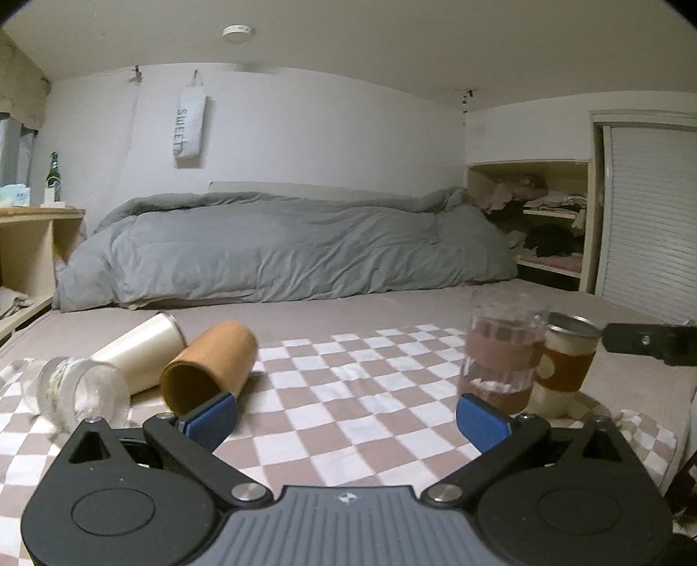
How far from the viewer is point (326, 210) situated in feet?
4.499

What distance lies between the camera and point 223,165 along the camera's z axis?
1287 millimetres

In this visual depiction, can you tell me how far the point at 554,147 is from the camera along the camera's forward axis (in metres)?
1.275

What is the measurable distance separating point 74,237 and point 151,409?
1.229 m

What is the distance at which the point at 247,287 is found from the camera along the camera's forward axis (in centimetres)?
100.2

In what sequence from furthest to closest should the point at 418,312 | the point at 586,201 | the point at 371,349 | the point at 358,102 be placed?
the point at 358,102, the point at 586,201, the point at 418,312, the point at 371,349

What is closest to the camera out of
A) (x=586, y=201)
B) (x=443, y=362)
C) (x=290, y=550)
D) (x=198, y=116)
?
(x=290, y=550)

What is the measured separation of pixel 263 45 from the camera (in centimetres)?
107.3

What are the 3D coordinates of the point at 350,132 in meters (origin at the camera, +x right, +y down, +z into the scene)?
(0.012, -0.733, 1.498)

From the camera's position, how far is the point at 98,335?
611mm

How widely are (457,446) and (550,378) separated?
0.417 ft

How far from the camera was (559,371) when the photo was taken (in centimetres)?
28.2

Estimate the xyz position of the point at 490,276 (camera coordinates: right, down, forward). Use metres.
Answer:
(0.631, -0.041, 1.395)

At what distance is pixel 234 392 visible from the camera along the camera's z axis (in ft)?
0.908

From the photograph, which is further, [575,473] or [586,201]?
[586,201]

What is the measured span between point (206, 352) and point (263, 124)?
1317 millimetres

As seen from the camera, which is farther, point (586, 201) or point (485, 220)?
point (485, 220)

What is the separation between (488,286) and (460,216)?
45.6 cm

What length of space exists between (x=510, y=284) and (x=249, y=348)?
53.11 inches

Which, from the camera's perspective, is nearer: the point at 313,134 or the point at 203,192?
the point at 203,192

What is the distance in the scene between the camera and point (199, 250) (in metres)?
0.956

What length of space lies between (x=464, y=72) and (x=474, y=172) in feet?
2.308

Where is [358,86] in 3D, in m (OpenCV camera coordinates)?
(0.050, -0.984, 1.451)
